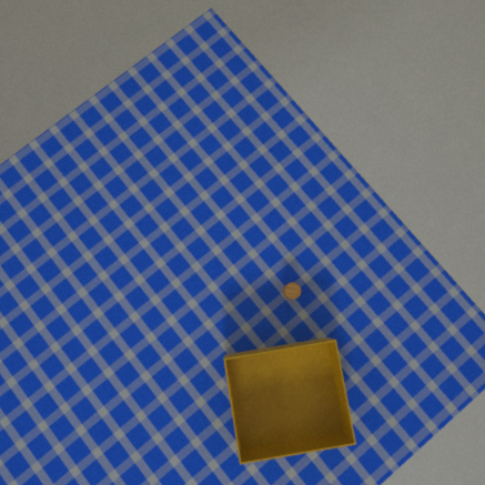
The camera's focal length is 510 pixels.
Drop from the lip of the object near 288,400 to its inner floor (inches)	2.2 in
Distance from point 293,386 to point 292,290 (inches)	5.0 in
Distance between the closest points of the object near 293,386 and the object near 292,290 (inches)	2.2 in
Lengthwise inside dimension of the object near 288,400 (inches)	5.3 in
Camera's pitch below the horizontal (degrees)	82°
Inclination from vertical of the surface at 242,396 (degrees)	90°
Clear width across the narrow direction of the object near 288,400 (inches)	4.6 in
